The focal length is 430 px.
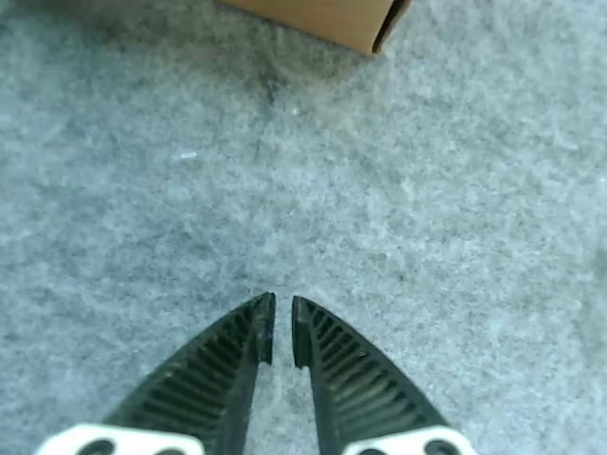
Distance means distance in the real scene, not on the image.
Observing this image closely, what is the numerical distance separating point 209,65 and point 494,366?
0.440 ft

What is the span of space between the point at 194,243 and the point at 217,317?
0.024 meters

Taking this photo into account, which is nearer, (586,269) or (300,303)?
(300,303)

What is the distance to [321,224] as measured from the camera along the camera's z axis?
13.7cm

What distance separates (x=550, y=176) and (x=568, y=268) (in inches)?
1.24

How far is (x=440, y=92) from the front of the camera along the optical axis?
0.146 metres

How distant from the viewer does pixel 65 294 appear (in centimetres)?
12.8

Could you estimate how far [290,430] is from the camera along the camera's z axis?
0.130 meters

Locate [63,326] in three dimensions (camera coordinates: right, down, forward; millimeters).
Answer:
(-74, 29, 127)

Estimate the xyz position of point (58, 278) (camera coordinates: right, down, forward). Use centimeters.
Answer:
(-7.6, 1.5, 12.8)

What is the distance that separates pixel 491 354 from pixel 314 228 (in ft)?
0.231

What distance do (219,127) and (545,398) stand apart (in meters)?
0.137

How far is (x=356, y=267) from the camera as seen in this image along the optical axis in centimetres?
13.7

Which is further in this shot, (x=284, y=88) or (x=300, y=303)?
(x=284, y=88)

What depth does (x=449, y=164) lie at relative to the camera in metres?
0.143

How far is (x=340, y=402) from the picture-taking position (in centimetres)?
8.4

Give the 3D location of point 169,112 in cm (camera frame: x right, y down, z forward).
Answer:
(-4.6, -3.7, 13.6)

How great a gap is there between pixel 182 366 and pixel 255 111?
83 millimetres

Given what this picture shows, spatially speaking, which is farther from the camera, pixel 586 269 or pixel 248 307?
pixel 586 269

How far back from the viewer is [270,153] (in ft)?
0.453

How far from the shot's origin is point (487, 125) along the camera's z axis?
0.480ft
